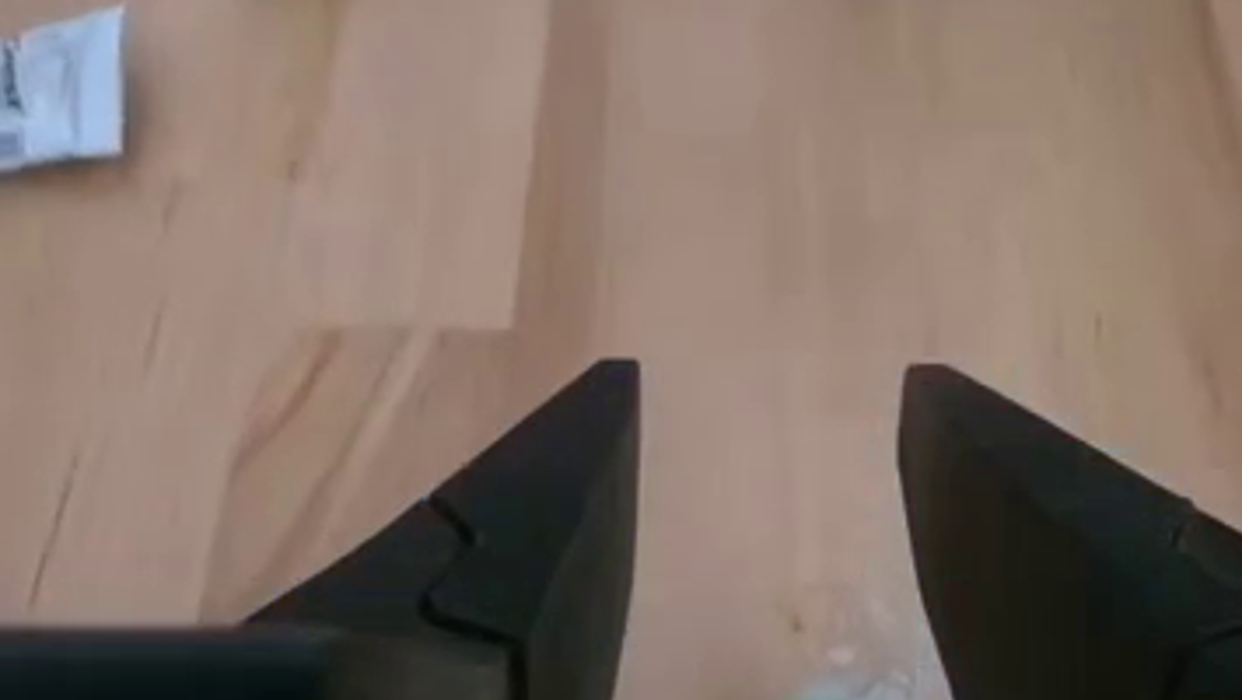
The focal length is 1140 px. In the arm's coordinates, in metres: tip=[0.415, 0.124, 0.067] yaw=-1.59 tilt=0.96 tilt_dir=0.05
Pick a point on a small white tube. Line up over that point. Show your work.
Small white tube: pixel (5, 103)
Spot straight below the gripper: (806, 626)
Gap right in the image: about -0.156 m
Gap up in the image: about 0.100 m
Image right, in the arm's axes = (cos(yaw), sin(yaw)) = (cos(-1.59), sin(-1.59)) = (-0.019, -1.000)
Image up, in the arm's axes = (-sin(yaw), cos(yaw)) = (1.000, -0.019)
Move = gap right * image right + gap up * image up = -0.156 * (-0.019, -1.000) + 0.100 * (1.000, -0.019) = (0.103, 0.154) m
Target = tip + move = (0.415, 0.124) + (0.103, 0.154) = (0.518, 0.278) m
Distance to move = sqrt(0.103^2 + 0.154^2) = 0.185 m
Lined up to begin with (within 0.02 m)? 0.185 >= 0.02, so no
